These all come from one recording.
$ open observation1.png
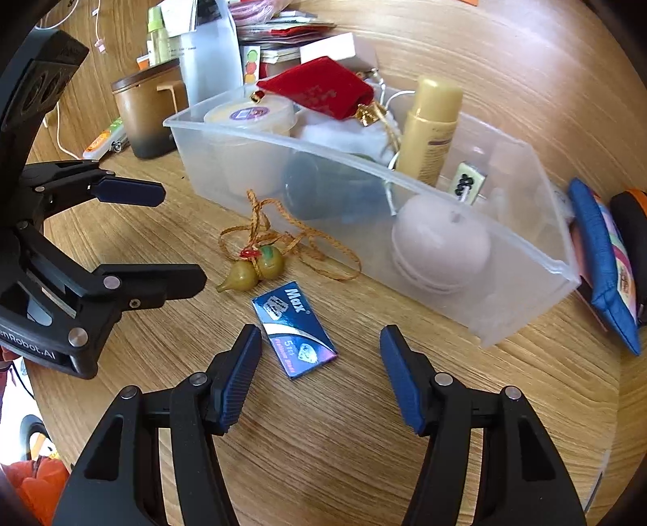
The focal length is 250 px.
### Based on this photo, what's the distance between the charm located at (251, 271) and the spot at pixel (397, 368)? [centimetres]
About 8.8 cm

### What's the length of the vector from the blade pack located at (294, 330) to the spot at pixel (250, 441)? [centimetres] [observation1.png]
About 6.1 cm

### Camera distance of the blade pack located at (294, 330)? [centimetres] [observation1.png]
About 12.1 cm

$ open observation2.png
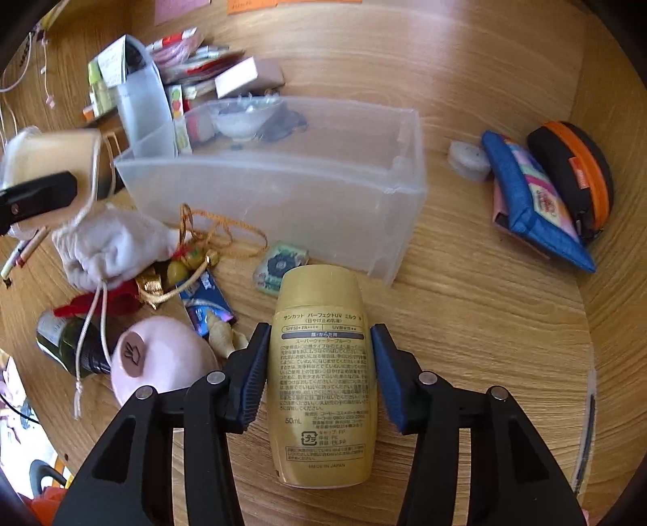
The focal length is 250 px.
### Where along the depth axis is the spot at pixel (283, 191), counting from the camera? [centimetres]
About 13.3 cm

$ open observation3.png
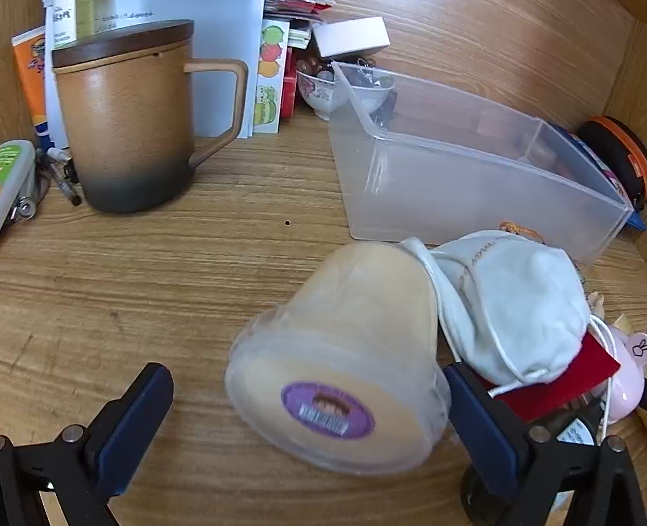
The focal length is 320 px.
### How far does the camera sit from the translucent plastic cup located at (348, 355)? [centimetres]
About 7.4 cm

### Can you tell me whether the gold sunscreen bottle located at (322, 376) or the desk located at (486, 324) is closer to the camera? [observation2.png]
The gold sunscreen bottle

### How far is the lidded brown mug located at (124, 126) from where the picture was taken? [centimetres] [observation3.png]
About 13.4 cm

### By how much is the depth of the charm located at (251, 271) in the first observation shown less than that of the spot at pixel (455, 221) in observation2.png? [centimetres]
7.9 cm

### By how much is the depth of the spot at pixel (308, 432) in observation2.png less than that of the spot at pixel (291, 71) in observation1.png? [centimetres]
4.3 cm

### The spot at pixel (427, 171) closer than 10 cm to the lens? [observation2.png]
No

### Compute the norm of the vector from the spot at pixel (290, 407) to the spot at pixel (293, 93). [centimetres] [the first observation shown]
About 18.9 cm

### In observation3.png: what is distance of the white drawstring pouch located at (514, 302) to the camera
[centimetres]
About 10.5 cm

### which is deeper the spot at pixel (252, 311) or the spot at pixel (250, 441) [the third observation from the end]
The spot at pixel (252, 311)

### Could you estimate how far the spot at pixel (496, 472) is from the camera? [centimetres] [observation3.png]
About 6.2 cm

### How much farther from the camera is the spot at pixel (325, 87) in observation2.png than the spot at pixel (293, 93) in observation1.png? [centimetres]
15.0 cm

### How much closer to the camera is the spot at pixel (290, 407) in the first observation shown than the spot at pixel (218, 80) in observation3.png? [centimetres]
12.2 cm

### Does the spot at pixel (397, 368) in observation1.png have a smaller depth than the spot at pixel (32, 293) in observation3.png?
Yes

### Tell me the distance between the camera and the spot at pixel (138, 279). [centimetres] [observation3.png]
About 14.7 cm

